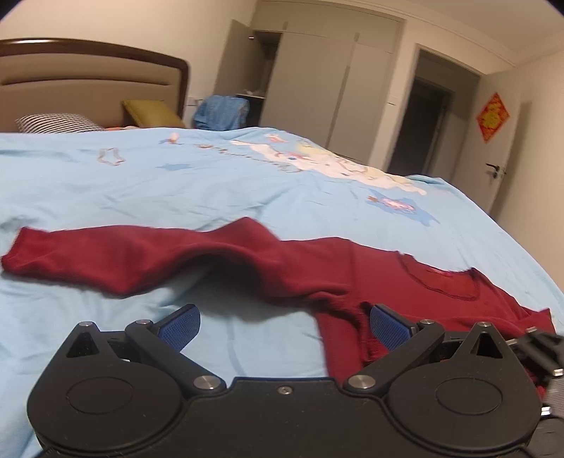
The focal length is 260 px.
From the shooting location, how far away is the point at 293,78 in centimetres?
252.5

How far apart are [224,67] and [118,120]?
5.420 ft

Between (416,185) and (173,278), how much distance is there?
54.45 inches

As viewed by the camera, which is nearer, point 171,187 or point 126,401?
point 126,401

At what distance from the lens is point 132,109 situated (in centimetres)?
126.0

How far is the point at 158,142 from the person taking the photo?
2.545 ft

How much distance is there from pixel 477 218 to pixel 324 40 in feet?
8.437

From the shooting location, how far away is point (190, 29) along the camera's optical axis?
5.514 ft

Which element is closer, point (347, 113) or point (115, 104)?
point (115, 104)

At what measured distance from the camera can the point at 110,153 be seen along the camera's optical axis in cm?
52.0

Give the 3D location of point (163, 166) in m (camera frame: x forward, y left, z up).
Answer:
(0.599, 0.318, 0.192)

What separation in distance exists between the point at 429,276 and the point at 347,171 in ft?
2.944

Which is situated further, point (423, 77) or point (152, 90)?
point (423, 77)

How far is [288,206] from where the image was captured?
537 mm

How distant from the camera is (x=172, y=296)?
0.702 ft

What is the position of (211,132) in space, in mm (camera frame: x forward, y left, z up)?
(1112, 353, 503)

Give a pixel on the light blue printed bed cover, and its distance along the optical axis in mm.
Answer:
(212,183), 547 mm

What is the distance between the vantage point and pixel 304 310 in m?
0.269
